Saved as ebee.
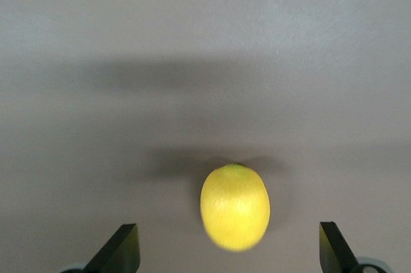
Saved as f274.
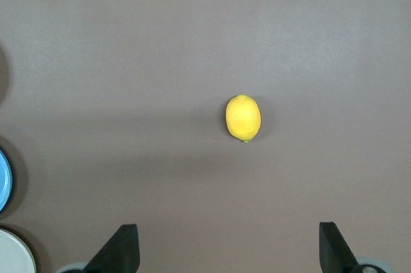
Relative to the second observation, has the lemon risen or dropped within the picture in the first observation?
dropped
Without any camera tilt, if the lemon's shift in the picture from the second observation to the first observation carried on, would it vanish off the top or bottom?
bottom
